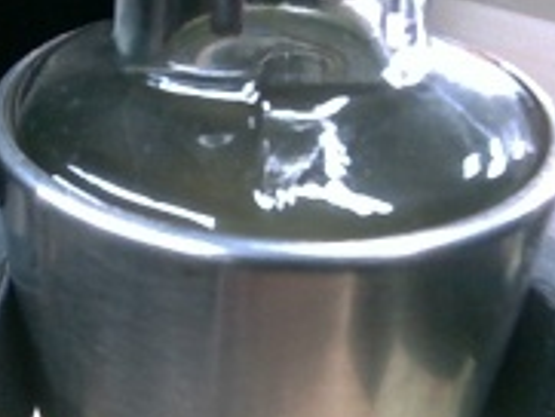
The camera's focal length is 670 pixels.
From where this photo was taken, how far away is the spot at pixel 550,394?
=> Approximately 8.1 cm.
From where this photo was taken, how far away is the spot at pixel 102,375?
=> Approximately 6.6 cm.
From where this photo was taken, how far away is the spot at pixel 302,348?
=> Approximately 6.0 cm.
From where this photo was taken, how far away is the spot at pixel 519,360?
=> Approximately 8.5 cm.
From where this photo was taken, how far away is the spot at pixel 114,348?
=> Approximately 6.3 cm.
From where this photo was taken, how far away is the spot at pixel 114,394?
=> Approximately 6.7 cm.
